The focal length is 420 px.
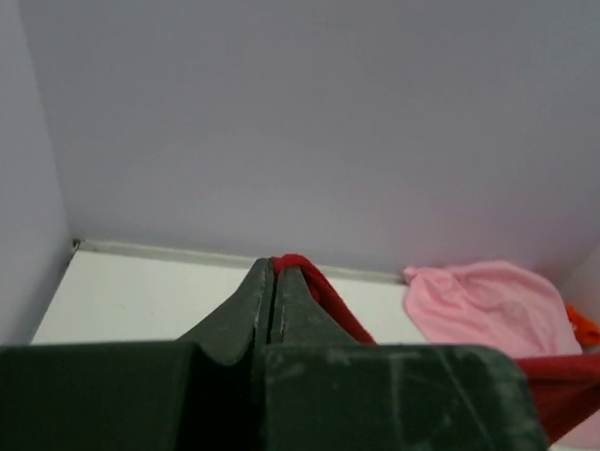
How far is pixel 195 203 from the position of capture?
2.769 feet

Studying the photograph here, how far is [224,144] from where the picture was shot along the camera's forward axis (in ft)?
2.474

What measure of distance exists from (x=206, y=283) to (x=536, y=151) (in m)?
0.697

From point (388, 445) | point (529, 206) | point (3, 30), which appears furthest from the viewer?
point (529, 206)

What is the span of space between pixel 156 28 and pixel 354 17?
29.5 cm

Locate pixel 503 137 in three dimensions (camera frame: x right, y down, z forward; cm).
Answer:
(37.1, -16.1, 75.9)

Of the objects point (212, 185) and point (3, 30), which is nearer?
point (3, 30)

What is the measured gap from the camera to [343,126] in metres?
0.736

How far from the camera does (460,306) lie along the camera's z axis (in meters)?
0.949

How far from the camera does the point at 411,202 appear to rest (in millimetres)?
859

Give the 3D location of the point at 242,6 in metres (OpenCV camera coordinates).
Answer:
(-0.083, -0.315, 0.598)

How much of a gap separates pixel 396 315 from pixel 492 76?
507 millimetres

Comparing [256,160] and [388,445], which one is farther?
[256,160]

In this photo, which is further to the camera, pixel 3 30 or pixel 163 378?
pixel 3 30

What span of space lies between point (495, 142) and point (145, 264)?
2.407ft

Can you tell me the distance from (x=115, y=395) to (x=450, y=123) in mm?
783

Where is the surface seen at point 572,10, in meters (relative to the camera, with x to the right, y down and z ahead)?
(0.405, -0.319, 0.615)

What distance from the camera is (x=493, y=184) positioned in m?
0.833

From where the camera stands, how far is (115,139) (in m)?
0.739

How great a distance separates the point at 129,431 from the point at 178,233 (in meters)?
0.902

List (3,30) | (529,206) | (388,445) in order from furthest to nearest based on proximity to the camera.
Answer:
(529,206) → (3,30) → (388,445)

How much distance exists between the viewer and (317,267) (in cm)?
97.6

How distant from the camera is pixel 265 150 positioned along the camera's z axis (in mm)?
764
